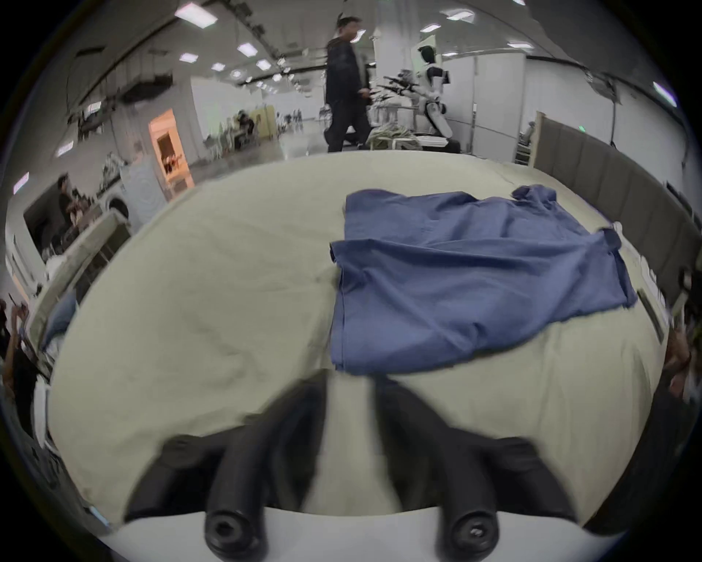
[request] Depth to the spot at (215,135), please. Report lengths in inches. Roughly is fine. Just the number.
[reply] 179
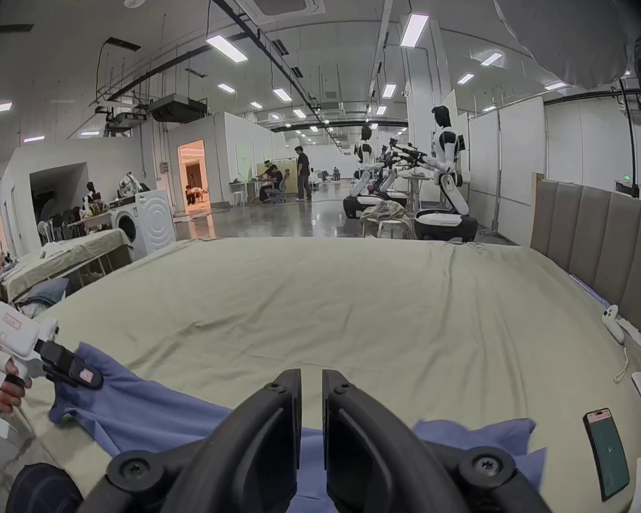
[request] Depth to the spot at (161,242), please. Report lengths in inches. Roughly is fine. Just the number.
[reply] 97
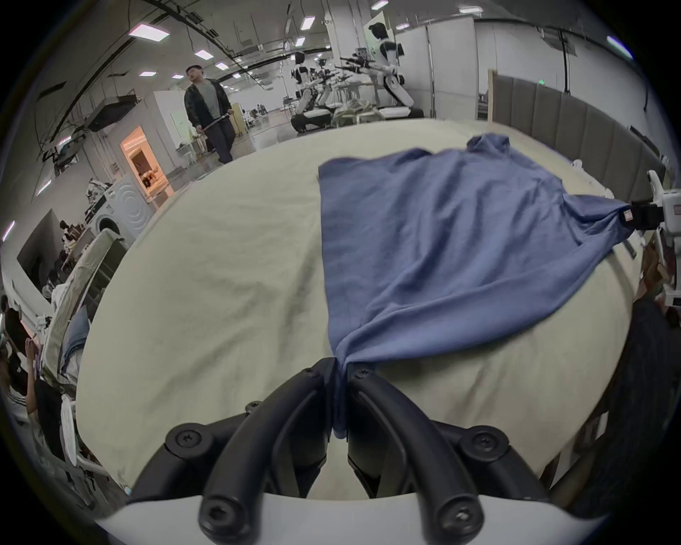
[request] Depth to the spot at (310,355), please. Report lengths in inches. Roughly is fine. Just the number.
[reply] 7
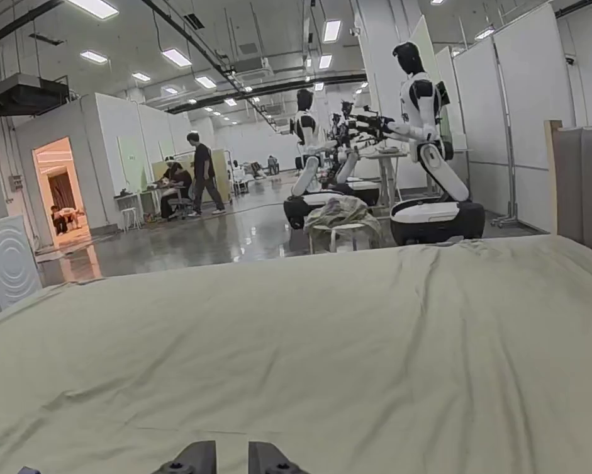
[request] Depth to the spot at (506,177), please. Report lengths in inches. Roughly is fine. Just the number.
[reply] 126
